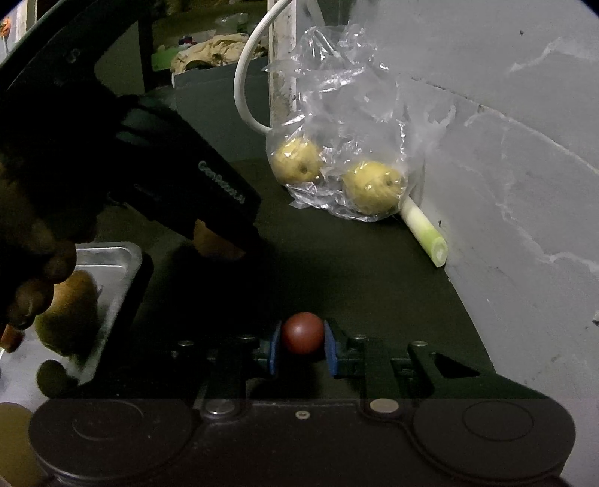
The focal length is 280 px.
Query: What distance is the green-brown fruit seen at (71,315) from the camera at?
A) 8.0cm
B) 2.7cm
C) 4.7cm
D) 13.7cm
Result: D
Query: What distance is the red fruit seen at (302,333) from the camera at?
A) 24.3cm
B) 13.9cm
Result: B
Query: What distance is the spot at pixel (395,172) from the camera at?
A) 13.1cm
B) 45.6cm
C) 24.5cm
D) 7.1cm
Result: C
